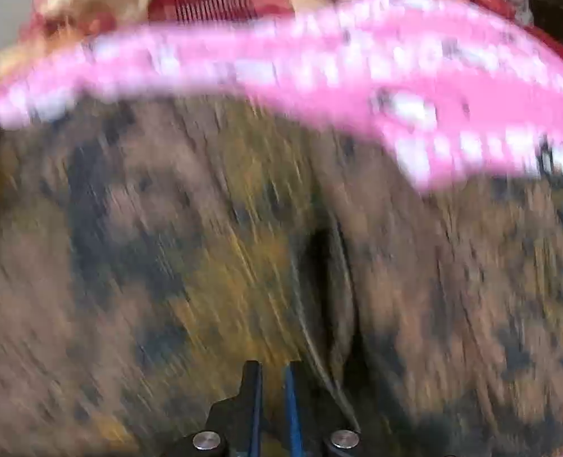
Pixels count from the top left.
**Question:** Determine the additional camera distance of the point at 486,161 over the point at 243,321. I need it in metres. Answer in a sentence.
**Answer:** The point at 486,161 sits 0.027 meters further back.

**Question:** Please identify which of the point at 127,432 and the point at 477,147 is nearest the camera. Answer in a sentence.
**Answer:** The point at 127,432 is in front.

**Question:** I need to know if the point at 317,342 is closer than 0.092 meters to the camera. True or false?
**Answer:** false

**Question:** Looking at this photo, what's the depth of the point at 305,75? I need it in metres. Answer in a sentence.
**Answer:** I'd estimate 0.246 meters.

**Question:** The point at 347,456 — depth? I need it in metres. Tell me briefly.
**Answer:** Maybe 0.066 meters.

